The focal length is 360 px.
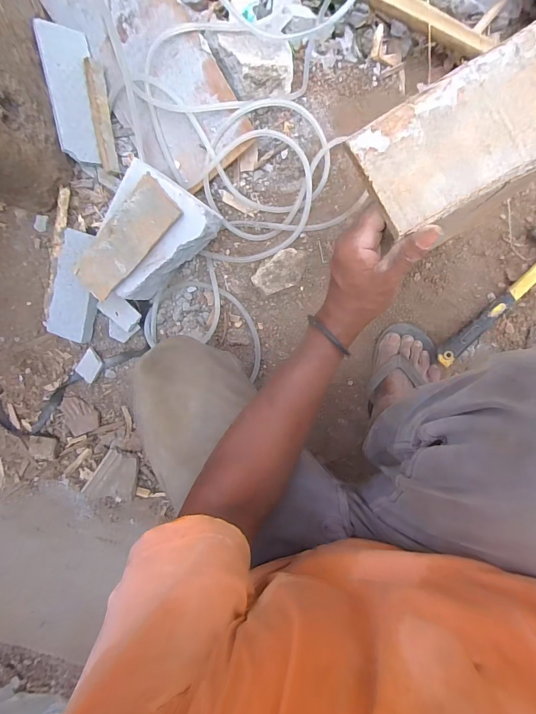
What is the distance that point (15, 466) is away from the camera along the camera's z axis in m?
0.776

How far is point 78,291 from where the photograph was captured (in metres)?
0.650

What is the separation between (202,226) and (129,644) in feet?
1.616

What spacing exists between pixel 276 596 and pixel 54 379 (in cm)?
65.5

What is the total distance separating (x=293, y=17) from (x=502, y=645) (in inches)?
34.13

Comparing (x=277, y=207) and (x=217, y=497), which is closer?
(x=217, y=497)

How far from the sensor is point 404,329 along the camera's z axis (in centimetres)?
59.1

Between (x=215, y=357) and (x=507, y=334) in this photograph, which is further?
(x=507, y=334)

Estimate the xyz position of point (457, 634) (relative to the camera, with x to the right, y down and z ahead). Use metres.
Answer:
(0.104, 0.153, 0.196)

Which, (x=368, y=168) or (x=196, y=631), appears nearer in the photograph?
(x=196, y=631)

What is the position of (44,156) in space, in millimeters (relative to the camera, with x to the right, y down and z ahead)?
(-355, -319, 565)

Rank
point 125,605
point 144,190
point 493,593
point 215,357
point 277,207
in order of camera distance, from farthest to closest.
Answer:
point 277,207, point 144,190, point 215,357, point 125,605, point 493,593

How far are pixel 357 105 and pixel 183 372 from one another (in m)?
0.623

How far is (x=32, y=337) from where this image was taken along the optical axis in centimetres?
71.8

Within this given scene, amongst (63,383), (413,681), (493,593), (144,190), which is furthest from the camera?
(63,383)

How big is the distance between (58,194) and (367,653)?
745 mm

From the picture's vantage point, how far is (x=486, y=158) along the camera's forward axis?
0.859 ft

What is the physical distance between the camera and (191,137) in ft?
1.918

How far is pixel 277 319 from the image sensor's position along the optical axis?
640 millimetres

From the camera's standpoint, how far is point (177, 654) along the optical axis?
209 mm

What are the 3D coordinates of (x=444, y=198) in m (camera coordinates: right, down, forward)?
(0.134, -0.120, 0.269)

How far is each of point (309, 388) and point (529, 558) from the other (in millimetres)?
199

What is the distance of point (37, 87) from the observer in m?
0.534
